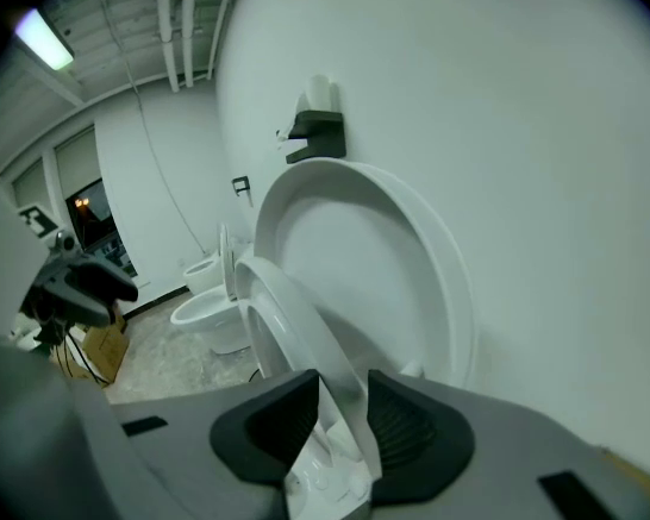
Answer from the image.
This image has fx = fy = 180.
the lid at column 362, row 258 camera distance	16.8 centimeters.
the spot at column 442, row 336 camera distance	10.9 centimeters.
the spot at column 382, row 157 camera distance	31.2 centimeters.
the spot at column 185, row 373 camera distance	101.3 centimeters.
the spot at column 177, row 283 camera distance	212.7 centimeters.
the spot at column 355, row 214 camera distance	16.3 centimeters.
